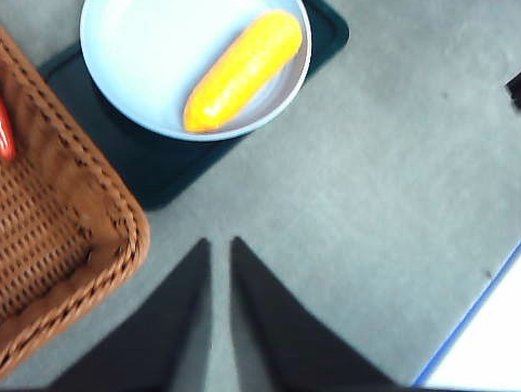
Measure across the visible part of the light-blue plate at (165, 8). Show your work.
Physical span ≈ 20.5 cm
Opposite edges: (80, 37), (309, 37)
Apparent span = 309 − 80 = 229 px
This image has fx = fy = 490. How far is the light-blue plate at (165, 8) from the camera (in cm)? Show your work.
Distance from the camera = focal length × physical span ÷ apparent span = 490 × 20.5 ÷ 229 = 43.9 cm
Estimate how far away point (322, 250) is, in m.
0.402
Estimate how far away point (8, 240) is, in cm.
36.6
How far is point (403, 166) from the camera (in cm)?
43.9
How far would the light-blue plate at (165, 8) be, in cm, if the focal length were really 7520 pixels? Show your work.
Distance from the camera = focal length × physical span ÷ apparent span = 7520 × 20.5 ÷ 229 = 673.2 cm
